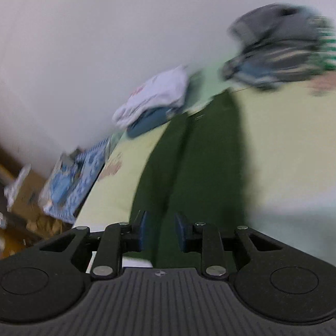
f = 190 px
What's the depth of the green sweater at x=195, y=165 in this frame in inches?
11.0 inches

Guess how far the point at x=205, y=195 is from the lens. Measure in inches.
8.9 inches

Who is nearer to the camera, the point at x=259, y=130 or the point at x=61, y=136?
The point at x=259, y=130

